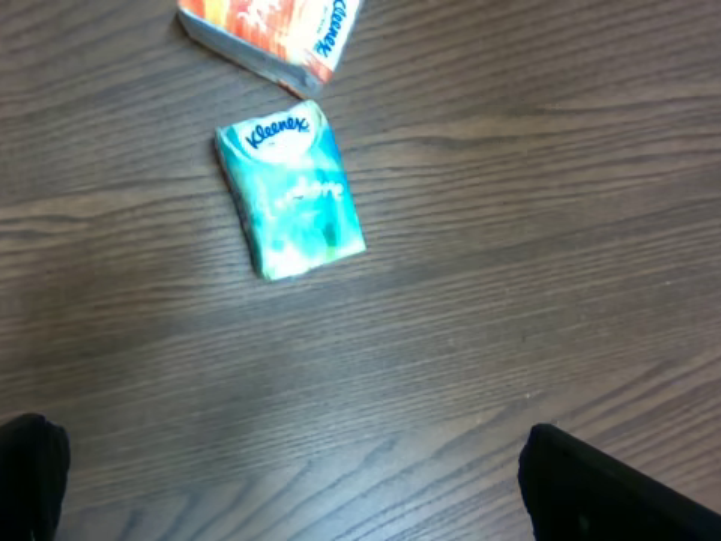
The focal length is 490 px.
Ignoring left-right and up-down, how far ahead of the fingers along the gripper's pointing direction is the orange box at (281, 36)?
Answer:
17.0 centimetres
